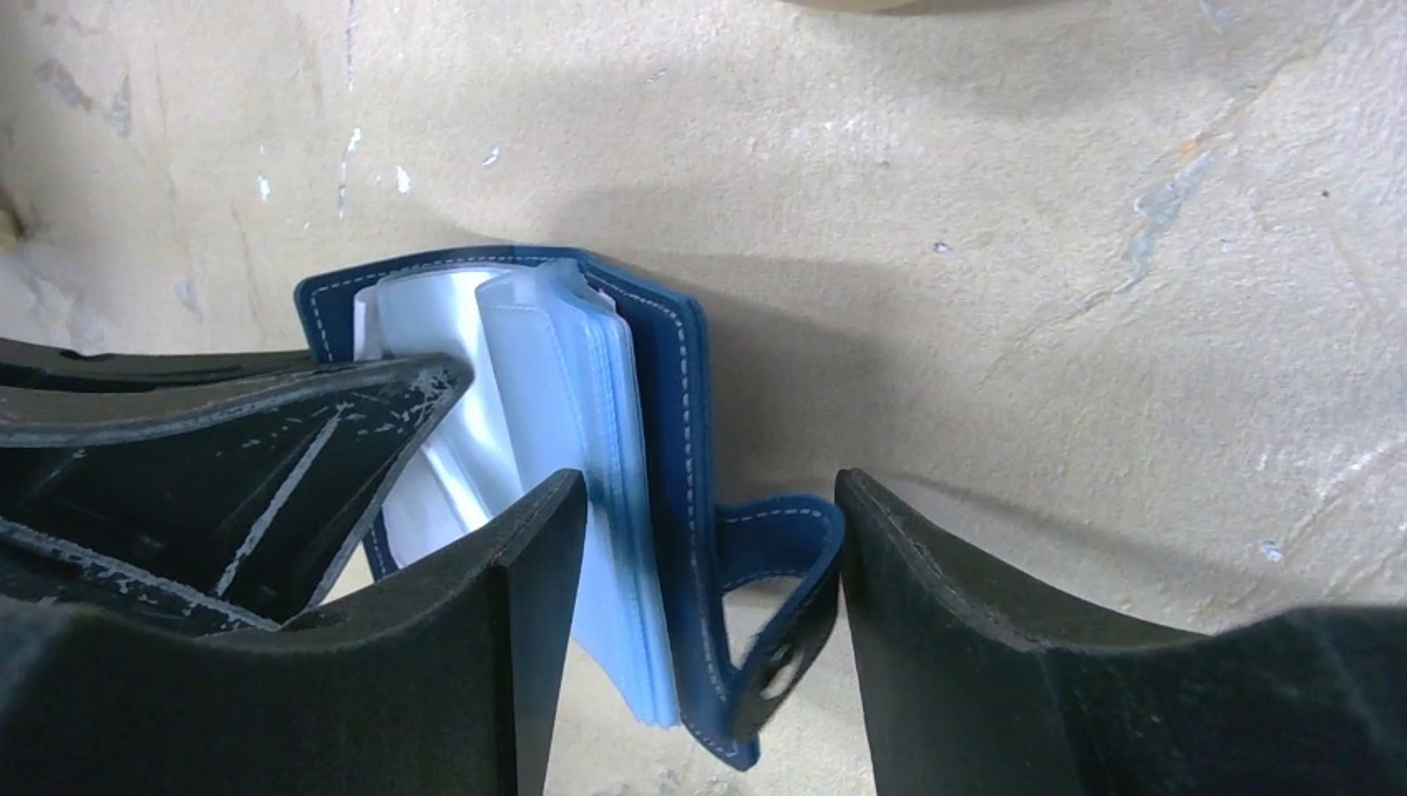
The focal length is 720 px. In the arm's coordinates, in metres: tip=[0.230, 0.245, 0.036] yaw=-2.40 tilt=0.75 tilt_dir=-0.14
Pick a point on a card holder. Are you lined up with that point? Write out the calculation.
Card holder: pixel (788, 523)
Spot straight below the gripper: (709, 483)
Gap right in the image ≈ 0.014 m
Gap up in the image ≈ -0.009 m
Image right, in the arm's axes = (cos(yaw), sin(yaw)) = (cos(-2.40), sin(-2.40)) = (-0.737, -0.675)
Image up, in the arm's axes = (-sin(yaw), cos(yaw)) = (0.675, -0.737)
Move = gap right · image right + gap up · image up = 0.014 · (-0.737, -0.675) + (-0.009) · (0.675, -0.737) = (-0.016, -0.003) m
New position = tip + move = (0.230, 0.245) + (-0.016, -0.003) = (0.214, 0.242) m
Distance to move = √((-0.016)² + (-0.003)²) = 0.016 m
Lined up (within 0.02 m)? 0.016 < 0.02, so yes
